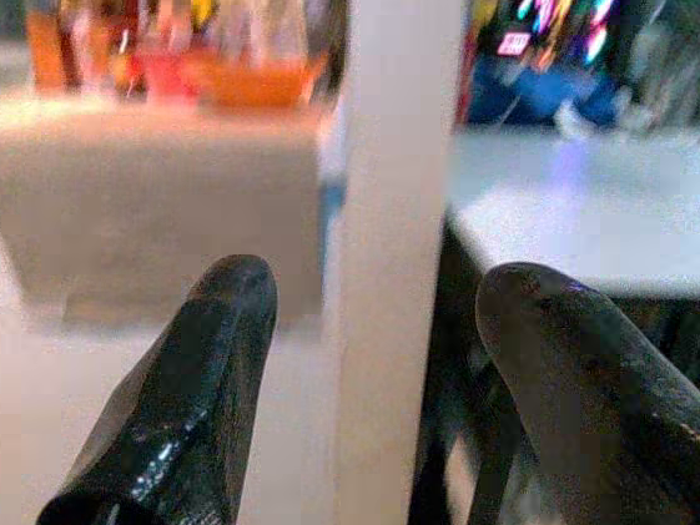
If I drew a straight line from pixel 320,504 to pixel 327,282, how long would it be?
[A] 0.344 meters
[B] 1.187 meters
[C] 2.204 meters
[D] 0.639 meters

[A] 0.344 meters

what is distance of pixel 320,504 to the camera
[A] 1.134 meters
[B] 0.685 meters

[B] 0.685 meters

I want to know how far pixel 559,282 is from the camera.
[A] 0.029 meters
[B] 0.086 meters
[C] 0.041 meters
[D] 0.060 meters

[B] 0.086 meters

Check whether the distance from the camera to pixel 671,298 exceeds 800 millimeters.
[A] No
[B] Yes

[A] No

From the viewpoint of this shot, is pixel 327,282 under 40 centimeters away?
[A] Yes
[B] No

[B] No

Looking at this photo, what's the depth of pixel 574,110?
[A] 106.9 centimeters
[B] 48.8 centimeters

[A] 106.9 centimeters

